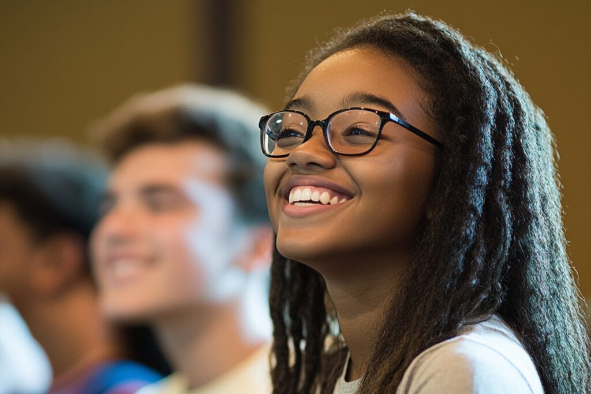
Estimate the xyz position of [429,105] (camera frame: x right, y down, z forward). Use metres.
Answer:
(0.20, -0.14, 2.39)

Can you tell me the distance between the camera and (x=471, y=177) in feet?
7.37

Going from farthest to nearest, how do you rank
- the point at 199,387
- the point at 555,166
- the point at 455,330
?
1. the point at 199,387
2. the point at 555,166
3. the point at 455,330

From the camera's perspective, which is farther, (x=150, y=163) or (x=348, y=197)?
(x=150, y=163)

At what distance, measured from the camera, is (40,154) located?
566 centimetres

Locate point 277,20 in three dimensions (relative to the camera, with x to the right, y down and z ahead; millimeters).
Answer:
(-73, -731, 6539)

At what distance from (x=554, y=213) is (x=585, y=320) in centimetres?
26

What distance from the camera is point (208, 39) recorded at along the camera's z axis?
7.10 meters

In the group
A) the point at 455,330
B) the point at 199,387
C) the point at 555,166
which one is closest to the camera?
the point at 455,330

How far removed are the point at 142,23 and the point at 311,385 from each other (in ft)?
16.4

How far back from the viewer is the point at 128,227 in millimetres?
4461

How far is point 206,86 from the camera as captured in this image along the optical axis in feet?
23.2

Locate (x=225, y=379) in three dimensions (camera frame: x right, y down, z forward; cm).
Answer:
(-19, 50, 434)

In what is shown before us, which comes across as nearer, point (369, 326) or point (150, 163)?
point (369, 326)

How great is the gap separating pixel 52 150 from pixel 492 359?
3.96 m

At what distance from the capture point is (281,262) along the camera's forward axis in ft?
9.59

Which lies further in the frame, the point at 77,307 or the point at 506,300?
the point at 77,307

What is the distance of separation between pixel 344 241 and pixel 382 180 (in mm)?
104

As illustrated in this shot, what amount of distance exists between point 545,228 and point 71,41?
18.9 feet

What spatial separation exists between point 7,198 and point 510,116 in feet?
10.2

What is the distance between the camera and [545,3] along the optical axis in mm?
4730

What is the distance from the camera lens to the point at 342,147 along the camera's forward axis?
2340mm

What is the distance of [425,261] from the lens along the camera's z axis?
2281 millimetres
